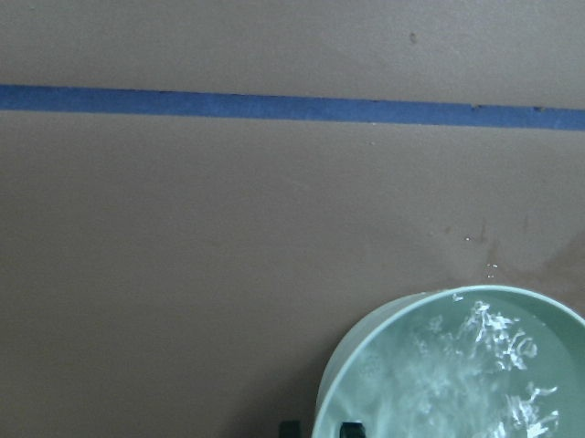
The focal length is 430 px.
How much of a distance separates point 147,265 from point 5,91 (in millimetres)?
86

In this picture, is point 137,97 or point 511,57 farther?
point 511,57

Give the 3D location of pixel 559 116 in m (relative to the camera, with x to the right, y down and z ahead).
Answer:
(0.122, -0.048, 0.194)

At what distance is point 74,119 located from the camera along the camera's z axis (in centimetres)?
16.6

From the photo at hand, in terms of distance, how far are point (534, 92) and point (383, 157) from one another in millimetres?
77

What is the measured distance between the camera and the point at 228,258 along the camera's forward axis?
6.89 inches

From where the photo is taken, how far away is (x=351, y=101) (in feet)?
0.592

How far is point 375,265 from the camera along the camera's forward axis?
0.184m

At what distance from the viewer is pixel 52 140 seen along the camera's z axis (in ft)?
0.541

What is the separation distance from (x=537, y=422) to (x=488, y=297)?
0.203ft

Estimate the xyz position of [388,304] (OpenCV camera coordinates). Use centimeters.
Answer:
(4.1, 3.6, 18.2)

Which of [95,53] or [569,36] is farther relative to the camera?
[569,36]

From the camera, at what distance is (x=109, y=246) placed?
169 mm

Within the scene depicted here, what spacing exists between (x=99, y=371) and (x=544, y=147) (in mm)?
215

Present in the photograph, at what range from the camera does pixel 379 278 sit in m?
0.184

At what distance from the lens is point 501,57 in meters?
0.189

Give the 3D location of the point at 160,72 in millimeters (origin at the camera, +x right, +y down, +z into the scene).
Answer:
(-53, -60, 170)

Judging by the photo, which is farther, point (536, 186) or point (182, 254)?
point (536, 186)

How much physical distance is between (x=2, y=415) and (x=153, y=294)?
74mm

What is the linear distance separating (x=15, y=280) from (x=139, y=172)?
6.3 centimetres

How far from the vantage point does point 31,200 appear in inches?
6.47
